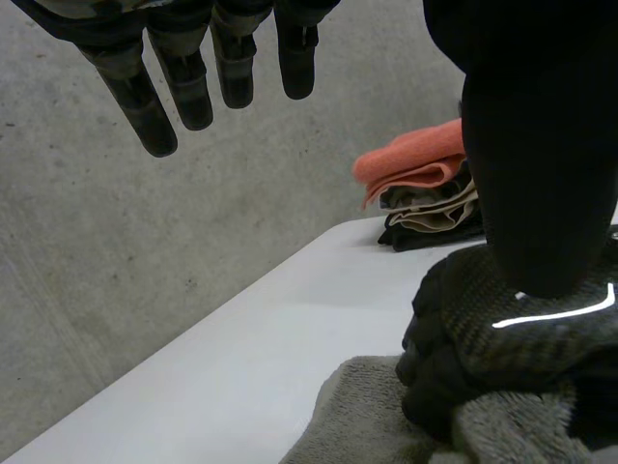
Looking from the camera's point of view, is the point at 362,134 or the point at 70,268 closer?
the point at 70,268

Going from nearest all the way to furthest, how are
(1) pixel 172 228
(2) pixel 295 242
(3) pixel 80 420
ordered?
(3) pixel 80 420 < (1) pixel 172 228 < (2) pixel 295 242

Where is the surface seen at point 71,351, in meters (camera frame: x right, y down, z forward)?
(-0.372, 0.181, 0.587)

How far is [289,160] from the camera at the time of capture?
934 millimetres

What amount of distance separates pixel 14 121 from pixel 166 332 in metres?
0.412

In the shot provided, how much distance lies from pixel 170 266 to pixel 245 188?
9.41 inches

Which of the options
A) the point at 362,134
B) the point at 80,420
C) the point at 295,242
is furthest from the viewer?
the point at 362,134

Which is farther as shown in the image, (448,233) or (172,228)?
(172,228)

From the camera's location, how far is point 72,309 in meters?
0.593

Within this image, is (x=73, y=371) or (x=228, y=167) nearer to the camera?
(x=73, y=371)

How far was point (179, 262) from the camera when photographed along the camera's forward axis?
71.9 cm

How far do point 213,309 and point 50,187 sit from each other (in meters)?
0.354

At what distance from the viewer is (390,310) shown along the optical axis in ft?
1.573

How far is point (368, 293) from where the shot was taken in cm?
54.7

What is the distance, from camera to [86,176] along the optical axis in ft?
2.046

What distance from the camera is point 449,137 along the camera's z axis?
21.14 inches

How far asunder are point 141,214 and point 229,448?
0.462 meters

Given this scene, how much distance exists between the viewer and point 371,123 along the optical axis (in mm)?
1179

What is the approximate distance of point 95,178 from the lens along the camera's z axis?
0.632 metres

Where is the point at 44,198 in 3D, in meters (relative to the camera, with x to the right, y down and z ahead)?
(-0.410, -0.057, 0.581)

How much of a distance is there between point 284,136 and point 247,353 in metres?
0.576

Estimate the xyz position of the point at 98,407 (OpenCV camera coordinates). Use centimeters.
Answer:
(-31.4, 25.5, 55.6)

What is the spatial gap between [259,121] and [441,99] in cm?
95.7
